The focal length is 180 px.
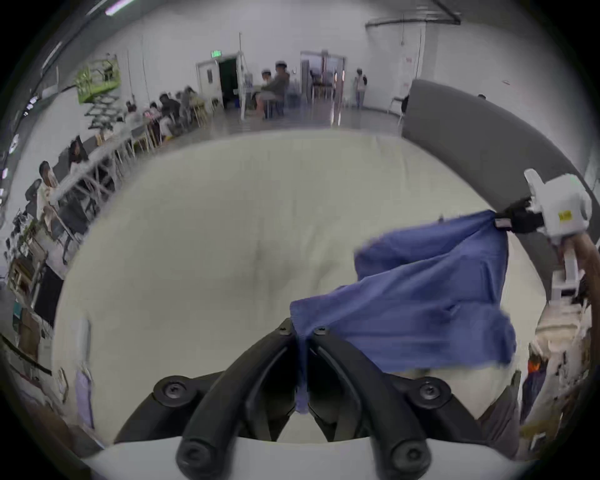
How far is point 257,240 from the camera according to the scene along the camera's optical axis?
39.6cm

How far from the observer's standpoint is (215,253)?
370 mm

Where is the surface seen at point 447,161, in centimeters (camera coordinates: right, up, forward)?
(88.4, 47.9, 75.8)

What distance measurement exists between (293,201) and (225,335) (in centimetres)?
37.0

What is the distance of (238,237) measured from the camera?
1.314 ft

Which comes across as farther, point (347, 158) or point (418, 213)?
point (347, 158)

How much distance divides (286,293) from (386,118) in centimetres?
688.8

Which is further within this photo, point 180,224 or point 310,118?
point 310,118

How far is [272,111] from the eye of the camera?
3382 mm

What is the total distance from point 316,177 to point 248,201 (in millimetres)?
242

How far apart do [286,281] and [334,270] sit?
96 mm

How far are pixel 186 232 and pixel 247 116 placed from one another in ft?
13.305

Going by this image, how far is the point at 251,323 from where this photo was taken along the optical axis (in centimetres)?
27.8

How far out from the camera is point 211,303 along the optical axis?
0.973 feet

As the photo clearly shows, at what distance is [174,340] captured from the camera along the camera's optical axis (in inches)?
9.54

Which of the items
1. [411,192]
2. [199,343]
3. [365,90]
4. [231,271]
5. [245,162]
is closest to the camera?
[199,343]

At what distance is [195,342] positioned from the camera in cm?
24.7

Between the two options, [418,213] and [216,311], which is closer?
[216,311]

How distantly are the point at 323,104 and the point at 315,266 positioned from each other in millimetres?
7145

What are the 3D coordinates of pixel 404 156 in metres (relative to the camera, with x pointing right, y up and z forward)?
(0.560, 0.455, 0.786)

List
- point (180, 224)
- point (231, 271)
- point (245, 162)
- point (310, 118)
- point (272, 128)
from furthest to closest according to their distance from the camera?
1. point (310, 118)
2. point (272, 128)
3. point (245, 162)
4. point (180, 224)
5. point (231, 271)

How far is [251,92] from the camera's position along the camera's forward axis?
2.799 meters

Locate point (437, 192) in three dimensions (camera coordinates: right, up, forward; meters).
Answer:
(0.550, 0.194, 0.563)
